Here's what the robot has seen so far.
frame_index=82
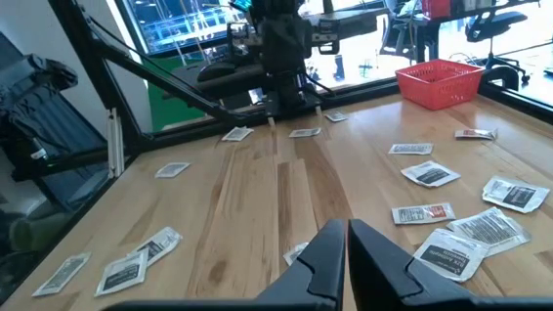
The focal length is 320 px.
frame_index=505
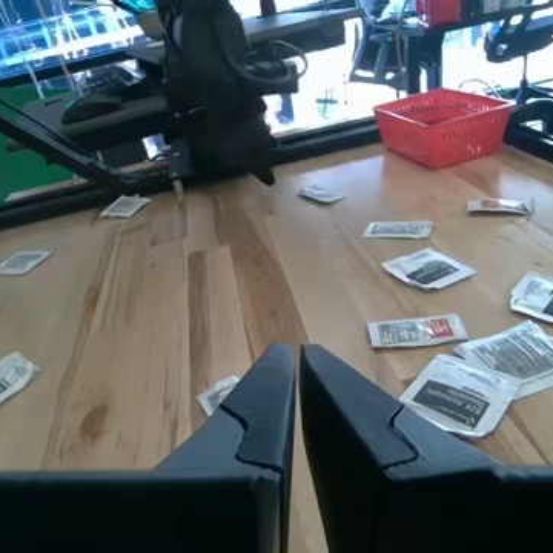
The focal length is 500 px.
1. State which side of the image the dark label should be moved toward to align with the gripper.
Left
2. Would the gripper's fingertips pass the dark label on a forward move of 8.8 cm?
No
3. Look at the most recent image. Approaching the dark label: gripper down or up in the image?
Down
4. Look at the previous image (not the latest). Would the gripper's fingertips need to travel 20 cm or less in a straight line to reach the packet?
No
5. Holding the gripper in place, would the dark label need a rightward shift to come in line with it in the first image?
No
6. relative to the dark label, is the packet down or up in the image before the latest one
Up
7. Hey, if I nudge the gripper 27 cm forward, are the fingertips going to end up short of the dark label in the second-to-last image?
No
